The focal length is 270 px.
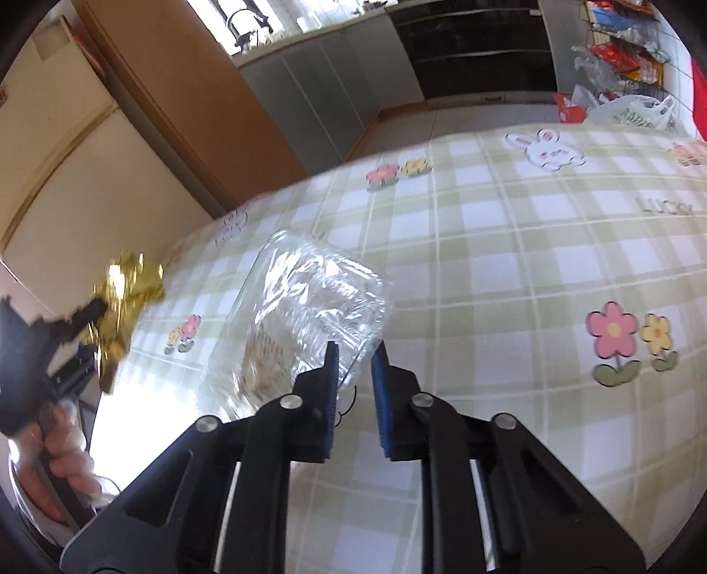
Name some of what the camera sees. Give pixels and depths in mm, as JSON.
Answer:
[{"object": "bench", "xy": [508, 247], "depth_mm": 178}, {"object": "tall brown wooden panel", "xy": [177, 88], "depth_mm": 459}]

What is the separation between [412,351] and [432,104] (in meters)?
1.886

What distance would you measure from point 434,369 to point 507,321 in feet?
0.181

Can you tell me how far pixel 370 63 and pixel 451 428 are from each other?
6.444 ft

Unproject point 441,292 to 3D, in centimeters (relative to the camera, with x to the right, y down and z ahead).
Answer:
(6.1, 0.7, 18.2)

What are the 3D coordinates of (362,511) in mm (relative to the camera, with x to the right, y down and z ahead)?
(5, 131, 115)

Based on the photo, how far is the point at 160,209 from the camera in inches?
21.28

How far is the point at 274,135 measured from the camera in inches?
30.49

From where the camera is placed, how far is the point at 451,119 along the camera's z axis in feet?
4.433

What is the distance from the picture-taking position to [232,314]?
258 mm

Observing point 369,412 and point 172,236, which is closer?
point 369,412

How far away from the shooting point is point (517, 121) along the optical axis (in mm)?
1099

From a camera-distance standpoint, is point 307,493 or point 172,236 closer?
point 307,493

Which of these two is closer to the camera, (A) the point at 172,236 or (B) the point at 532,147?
(B) the point at 532,147

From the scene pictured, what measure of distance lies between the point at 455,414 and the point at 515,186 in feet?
0.736

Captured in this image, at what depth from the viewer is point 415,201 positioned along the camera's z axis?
252 millimetres

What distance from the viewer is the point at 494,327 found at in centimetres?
15.1

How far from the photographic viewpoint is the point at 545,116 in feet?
3.386
